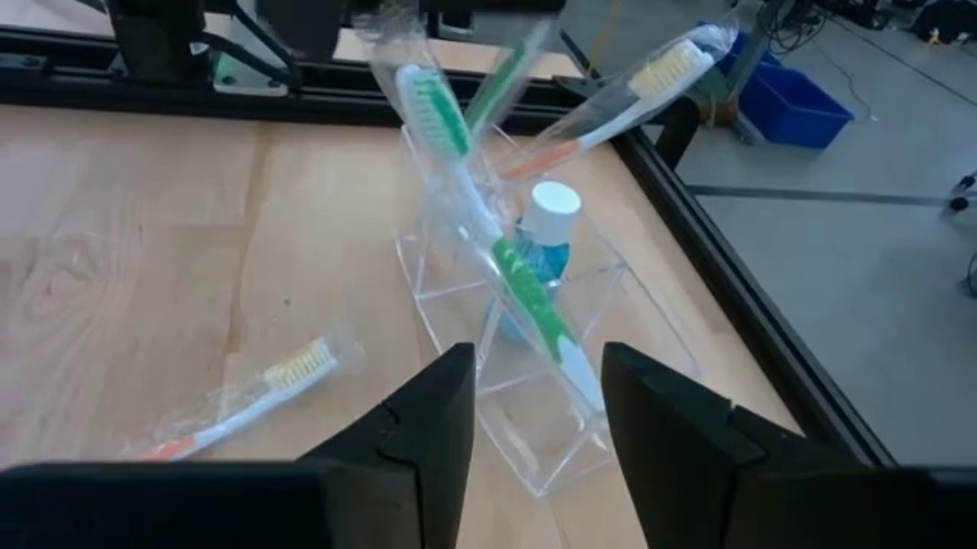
teleop check: sideways distance from claw to the mouthwash bottle at (545, 232)? Report lengths in inches.
0.5 inches right, approximately.
What distance along the pointing axis separates the jaws from the mouthwash bottle at (545, 232)? Report lengths in inches.
4.4 inches or so.
